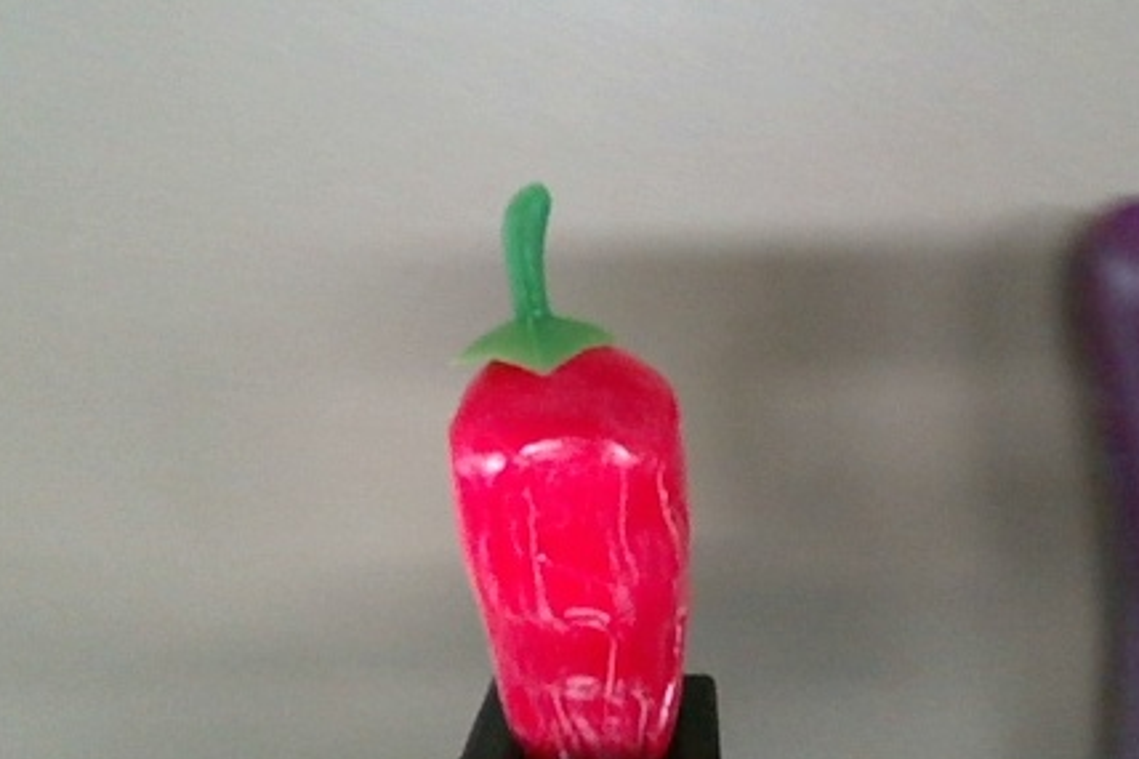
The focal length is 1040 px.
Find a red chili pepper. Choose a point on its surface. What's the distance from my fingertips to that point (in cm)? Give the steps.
Where the fingertips would meet: pixel (600, 734), depth ≈ 16.4 cm
Red chili pepper: pixel (573, 533), depth ≈ 12.5 cm
Ahead = object depth - fingertip depth = 12.5 - 16.4 = -3.9 cm
Right of the fingertips ≈ -0.1 cm
Down from the fingertips ≈ -3.9 cm
Total distance = √(ahead² + right² + down²) = √((-3.9)² + (-0.1)² + (-3.9)²) = 5.5 cm
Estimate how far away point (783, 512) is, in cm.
25.0
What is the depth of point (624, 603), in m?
0.126
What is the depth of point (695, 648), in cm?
26.1
